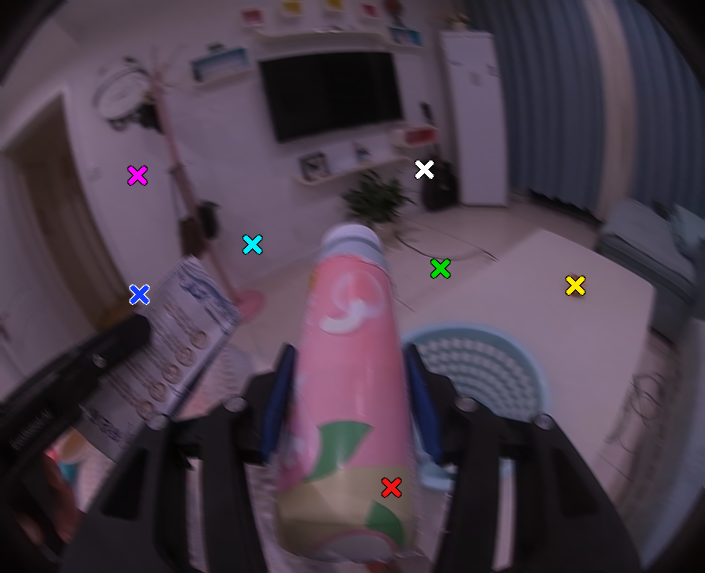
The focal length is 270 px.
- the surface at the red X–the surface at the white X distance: 2588 mm
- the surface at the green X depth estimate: 1682 mm
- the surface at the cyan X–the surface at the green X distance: 1305 mm
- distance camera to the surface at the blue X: 1511 mm
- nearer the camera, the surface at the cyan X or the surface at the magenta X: The surface at the magenta X
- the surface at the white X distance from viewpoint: 2291 mm
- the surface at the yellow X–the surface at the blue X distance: 2452 mm
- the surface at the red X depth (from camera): 63 mm
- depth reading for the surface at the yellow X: 705 mm
